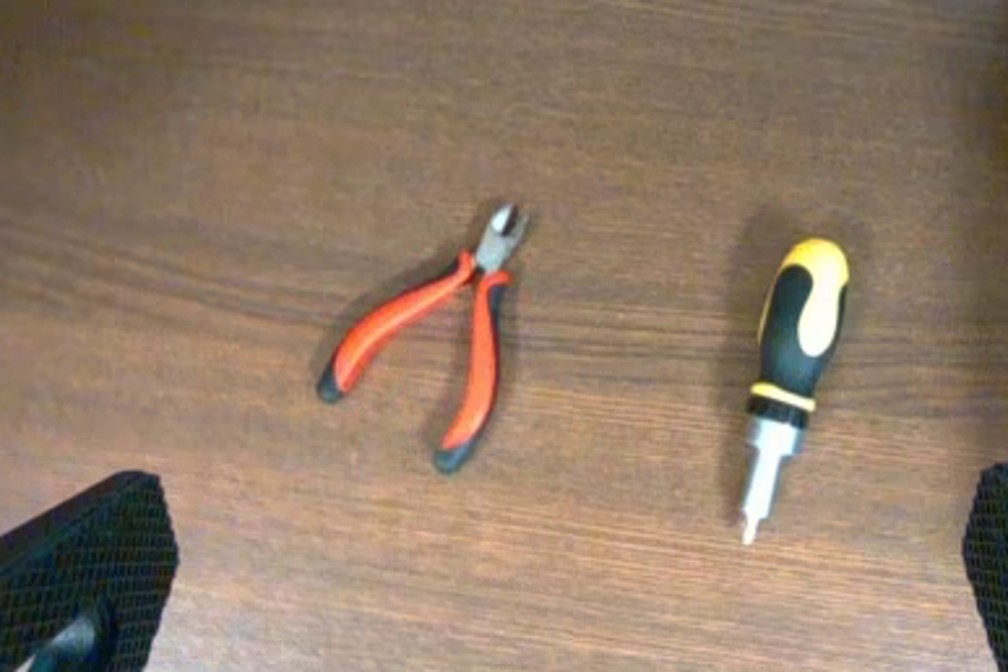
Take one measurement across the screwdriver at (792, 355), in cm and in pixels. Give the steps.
True span ≈ 12.1 cm
Endpoints: (746, 543), (821, 240)
Apparent span = √((821 - 746)² + (543 - 240)²) = 312 px
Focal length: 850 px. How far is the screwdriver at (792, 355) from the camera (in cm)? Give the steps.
Distance from the camera = focal length · true span / apparent span = 850 · 12.1 / 312 = 33.0 cm
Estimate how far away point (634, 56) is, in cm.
39.1
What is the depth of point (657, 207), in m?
0.369
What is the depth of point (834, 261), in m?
0.332
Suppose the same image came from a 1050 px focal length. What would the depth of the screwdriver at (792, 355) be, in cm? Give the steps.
Distance from the camera = focal length · true span / apparent span = 1050 · 12.1 / 312 = 40.7 cm
